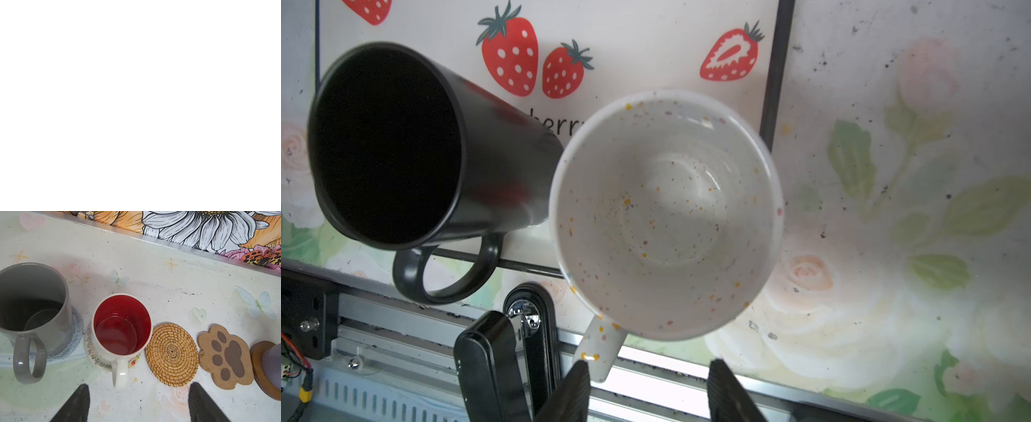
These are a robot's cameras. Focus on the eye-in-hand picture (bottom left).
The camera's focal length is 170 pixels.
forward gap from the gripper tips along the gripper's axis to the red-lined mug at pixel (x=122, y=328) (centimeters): 18.8
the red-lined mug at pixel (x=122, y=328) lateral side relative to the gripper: left
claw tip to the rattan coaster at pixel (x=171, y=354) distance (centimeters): 23.0
